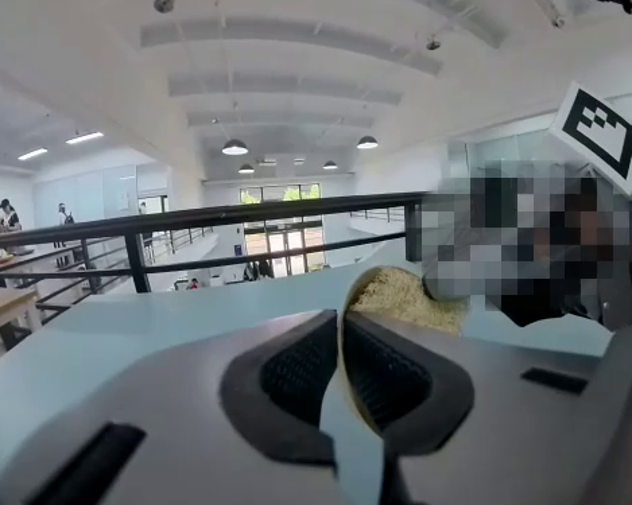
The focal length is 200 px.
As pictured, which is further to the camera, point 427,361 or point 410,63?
point 410,63

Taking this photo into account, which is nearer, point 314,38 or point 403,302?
point 403,302

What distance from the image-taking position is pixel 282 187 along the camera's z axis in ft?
19.312

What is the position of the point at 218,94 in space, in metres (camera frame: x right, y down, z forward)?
(-1.931, -2.858, 2.983)

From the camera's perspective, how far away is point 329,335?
0.108 m

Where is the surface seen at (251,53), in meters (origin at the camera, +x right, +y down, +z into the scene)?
(-1.088, -2.921, 2.142)

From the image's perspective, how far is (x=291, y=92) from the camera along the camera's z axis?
3.136 meters

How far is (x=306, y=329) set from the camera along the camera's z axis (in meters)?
0.098

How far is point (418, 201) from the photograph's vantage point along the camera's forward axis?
0.999 metres

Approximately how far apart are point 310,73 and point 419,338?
13.217 ft

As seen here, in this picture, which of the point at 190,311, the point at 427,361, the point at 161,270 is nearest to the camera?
the point at 427,361

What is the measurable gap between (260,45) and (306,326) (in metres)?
3.633

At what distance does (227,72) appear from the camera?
8.143ft

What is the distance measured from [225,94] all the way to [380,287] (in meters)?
4.472

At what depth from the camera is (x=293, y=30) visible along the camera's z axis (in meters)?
1.756

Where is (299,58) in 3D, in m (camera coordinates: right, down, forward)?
(-0.346, -2.999, 2.329)

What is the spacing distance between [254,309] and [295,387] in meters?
0.477

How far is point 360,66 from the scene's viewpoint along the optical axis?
8.148 ft

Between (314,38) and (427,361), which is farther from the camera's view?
(314,38)

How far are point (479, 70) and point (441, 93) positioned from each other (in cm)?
90.4

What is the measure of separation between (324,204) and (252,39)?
3.057 metres

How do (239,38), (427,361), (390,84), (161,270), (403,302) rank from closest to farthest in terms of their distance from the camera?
(427,361)
(403,302)
(161,270)
(239,38)
(390,84)

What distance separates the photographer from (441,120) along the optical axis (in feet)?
10.287
